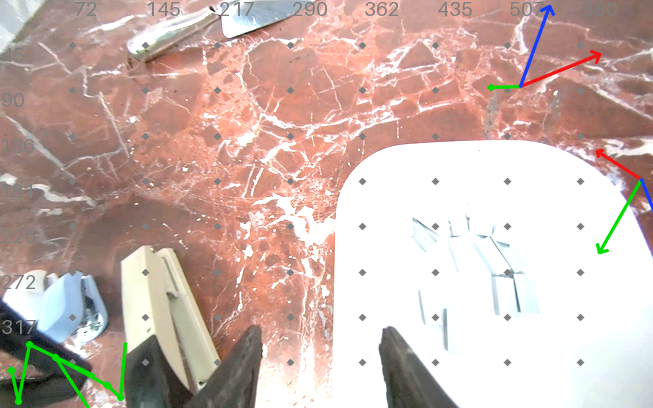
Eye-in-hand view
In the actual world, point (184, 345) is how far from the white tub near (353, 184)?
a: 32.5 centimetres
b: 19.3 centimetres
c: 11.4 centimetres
b: 19.3 centimetres
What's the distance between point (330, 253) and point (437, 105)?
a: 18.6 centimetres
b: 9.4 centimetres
a: 18.6 centimetres
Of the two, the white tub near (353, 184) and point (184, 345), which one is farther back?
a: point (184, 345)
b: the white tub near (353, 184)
a: point (184, 345)
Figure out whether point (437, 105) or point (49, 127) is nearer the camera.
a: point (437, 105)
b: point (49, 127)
a: point (437, 105)
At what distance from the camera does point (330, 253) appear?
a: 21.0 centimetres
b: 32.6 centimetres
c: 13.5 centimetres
a: 21.0 centimetres
